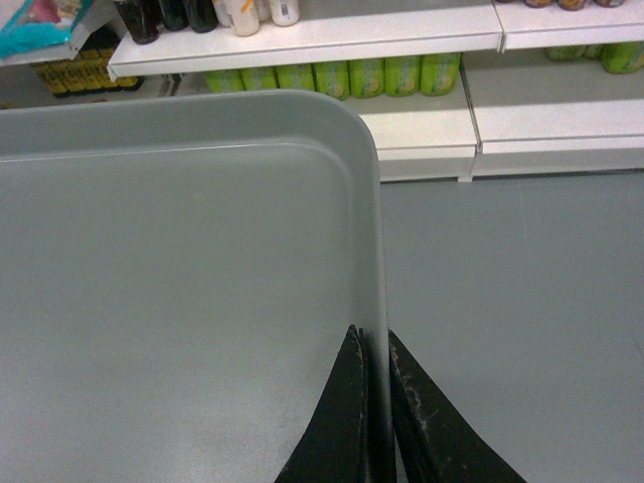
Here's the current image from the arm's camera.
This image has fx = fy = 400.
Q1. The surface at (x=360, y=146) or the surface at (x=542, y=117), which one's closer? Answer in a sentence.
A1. Between the surface at (x=360, y=146) and the surface at (x=542, y=117), the nearer to the camera turns out to be the surface at (x=360, y=146).

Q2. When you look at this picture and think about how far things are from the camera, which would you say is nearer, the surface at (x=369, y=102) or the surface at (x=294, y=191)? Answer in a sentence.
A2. Between the surface at (x=369, y=102) and the surface at (x=294, y=191), the one that comes first in depth is the surface at (x=294, y=191).

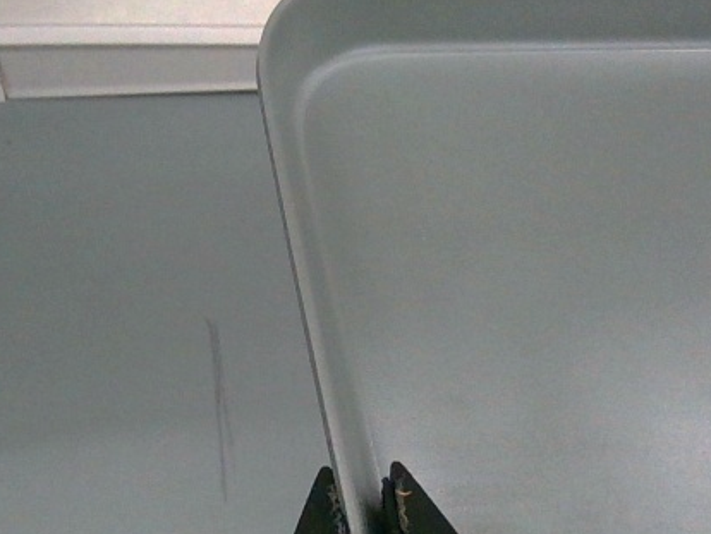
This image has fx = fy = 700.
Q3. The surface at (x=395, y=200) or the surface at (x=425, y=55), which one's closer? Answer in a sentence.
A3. Between the surface at (x=395, y=200) and the surface at (x=425, y=55), the nearer to the camera turns out to be the surface at (x=395, y=200).

